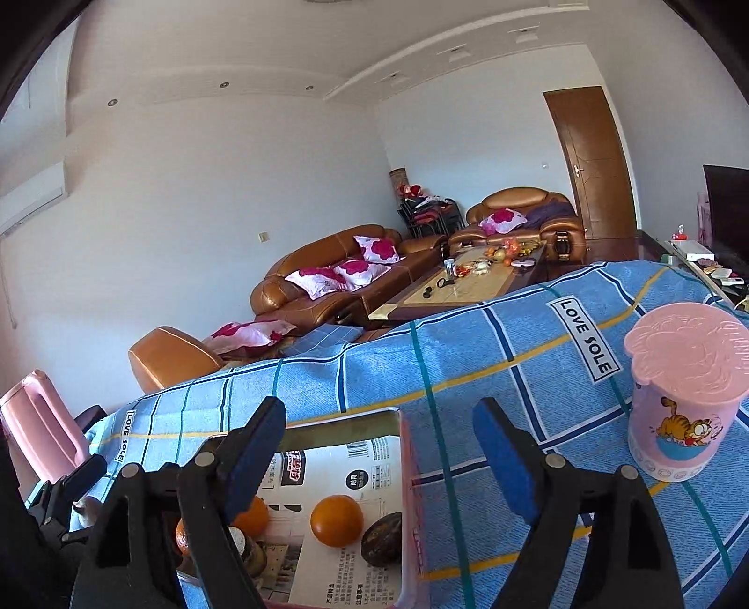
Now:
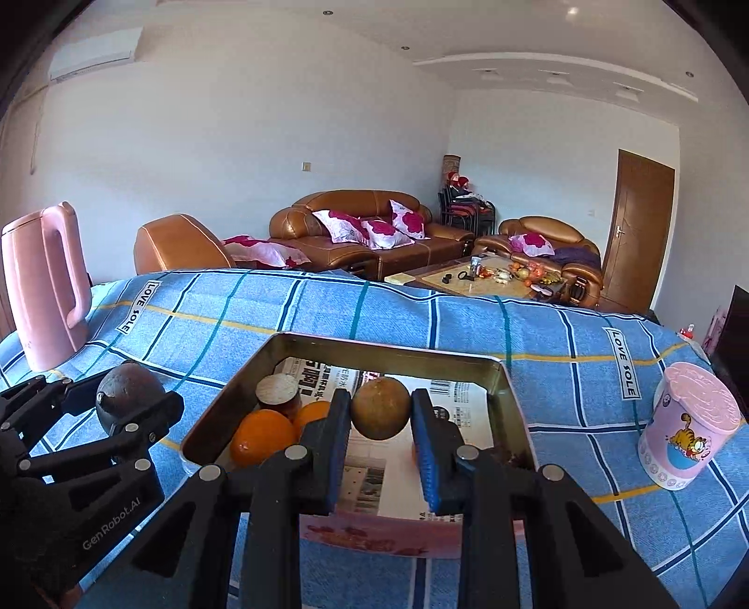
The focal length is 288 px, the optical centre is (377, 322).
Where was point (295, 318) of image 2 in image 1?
[230, 416]
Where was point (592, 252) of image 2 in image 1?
[561, 202]
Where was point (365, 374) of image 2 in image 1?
[288, 454]
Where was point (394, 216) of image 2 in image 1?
[363, 250]
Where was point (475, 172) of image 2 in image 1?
[423, 176]
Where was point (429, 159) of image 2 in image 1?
[376, 182]
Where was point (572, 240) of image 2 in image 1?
[538, 199]
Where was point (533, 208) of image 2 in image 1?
[490, 186]
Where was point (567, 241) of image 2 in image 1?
[534, 203]
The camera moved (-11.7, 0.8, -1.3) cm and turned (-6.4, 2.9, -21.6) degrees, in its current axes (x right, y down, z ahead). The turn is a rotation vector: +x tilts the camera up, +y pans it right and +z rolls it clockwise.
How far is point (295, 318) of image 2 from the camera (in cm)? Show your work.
Same point in image 1: (230, 416)
Lens distortion: too large to triangulate
Estimated depth ≈ 29.6 cm
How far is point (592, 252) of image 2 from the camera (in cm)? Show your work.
Same point in image 1: (561, 202)
Lens distortion: too large to triangulate
Estimated depth ≈ 256.4 cm
